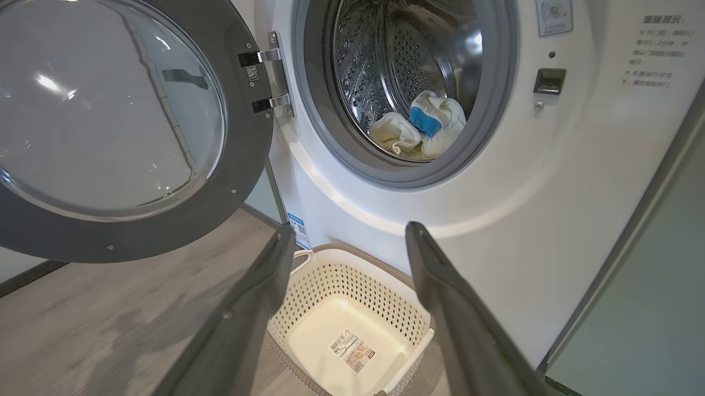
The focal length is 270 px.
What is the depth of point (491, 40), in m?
0.240
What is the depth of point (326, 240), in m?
0.626
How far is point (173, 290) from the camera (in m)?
0.726
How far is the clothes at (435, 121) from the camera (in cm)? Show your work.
Actual size ~ 9.3 cm
Edge pixels: (418, 128), (464, 112)
Size in pixels = sqrt((464 - 418)**2 + (128 - 112)**2) = 49 px
Distance from the camera = focal length * actual size / size in pixels = 270 * 9.3 / 49 = 51.2 cm
